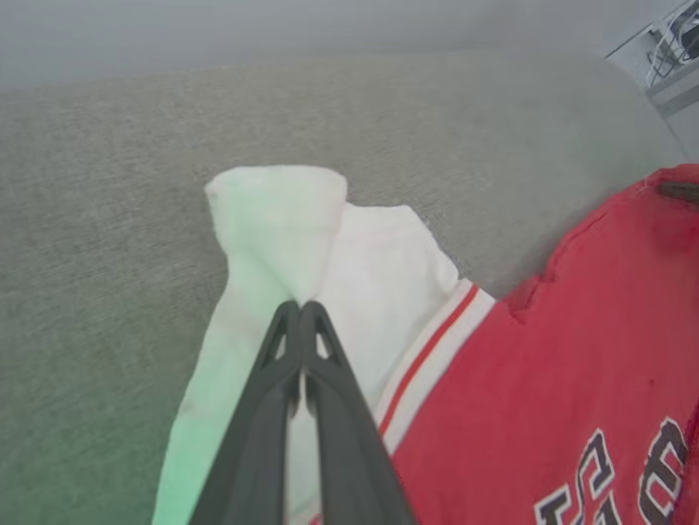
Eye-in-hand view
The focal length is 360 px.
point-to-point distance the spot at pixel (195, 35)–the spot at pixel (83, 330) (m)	0.233
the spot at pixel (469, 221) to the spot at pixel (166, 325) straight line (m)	0.180
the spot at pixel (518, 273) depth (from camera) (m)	0.230
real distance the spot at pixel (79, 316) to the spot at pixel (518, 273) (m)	0.230
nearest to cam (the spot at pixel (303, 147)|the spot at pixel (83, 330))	spot at pixel (83, 330)
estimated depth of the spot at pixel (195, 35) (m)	0.244
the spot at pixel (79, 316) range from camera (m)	0.118
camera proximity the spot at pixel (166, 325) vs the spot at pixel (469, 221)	spot at pixel (166, 325)
